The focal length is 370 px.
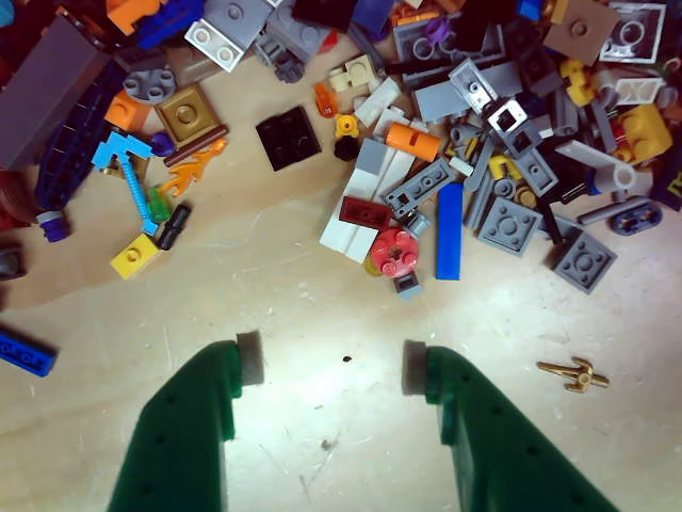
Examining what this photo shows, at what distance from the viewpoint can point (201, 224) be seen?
0.523 ft

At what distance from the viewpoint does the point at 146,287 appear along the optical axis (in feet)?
0.540

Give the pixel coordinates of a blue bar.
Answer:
[450, 229]

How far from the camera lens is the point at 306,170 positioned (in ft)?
0.497

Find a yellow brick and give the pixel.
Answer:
(134, 256)
